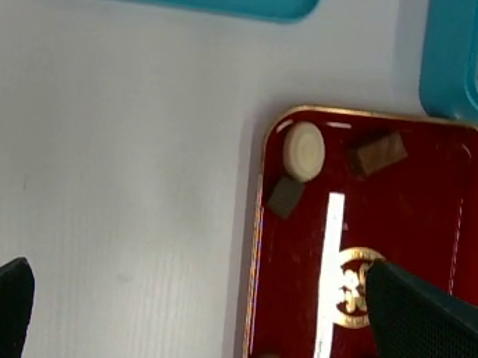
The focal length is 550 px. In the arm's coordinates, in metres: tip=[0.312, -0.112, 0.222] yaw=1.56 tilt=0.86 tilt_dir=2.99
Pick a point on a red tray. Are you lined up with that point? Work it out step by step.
Red tray: at (421, 214)
Where the gripper would land if lowered vertically: (149, 229)
Error right in the image ~ 0.188 m
Error up in the image ~ 0.009 m
Image right, in the arm's axes = (cos(yaw), sin(yaw)) = (cos(1.56), sin(1.56)) = (0.011, 1.000)
Image up, in the arm's axes = (-sin(yaw), cos(yaw)) = (-1.000, 0.011)
Move = error right * image right + error up * image up = 0.188 * (0.011, 1.000) + 0.009 * (-1.000, 0.011) = (-0.007, 0.188) m
Goal = tip + move = (0.312, -0.112) + (-0.007, 0.188) = (0.305, 0.076) m
Length of the move = sqrt((-0.007)**2 + 0.188**2) = 0.188 m
Lined up (within 0.02 m)? 0.188 >= 0.02, so no
